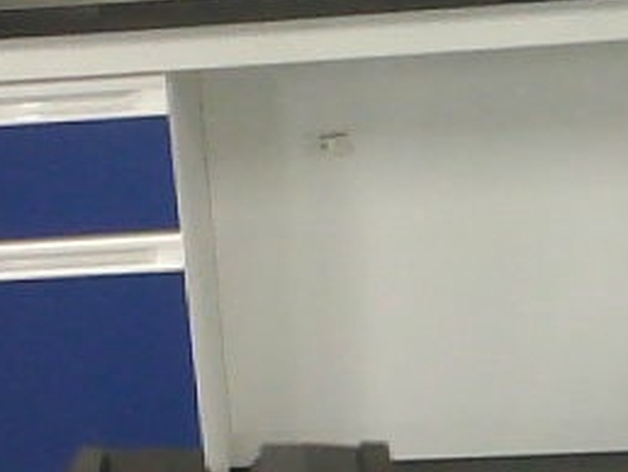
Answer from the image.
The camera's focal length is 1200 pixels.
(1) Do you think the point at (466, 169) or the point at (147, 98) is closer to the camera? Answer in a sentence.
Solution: It's the point at (147, 98).
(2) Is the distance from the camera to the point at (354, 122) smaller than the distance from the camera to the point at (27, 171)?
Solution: No
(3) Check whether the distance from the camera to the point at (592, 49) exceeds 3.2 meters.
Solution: No
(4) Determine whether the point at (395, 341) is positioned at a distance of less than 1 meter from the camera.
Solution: No
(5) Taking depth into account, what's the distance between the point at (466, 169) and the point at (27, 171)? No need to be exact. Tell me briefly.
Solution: 0.6 meters
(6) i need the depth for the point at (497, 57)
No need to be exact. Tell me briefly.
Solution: 1.3 meters from the camera.
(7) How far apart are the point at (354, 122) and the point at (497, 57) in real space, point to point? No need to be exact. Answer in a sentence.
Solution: That's roughly 0.2 meters.
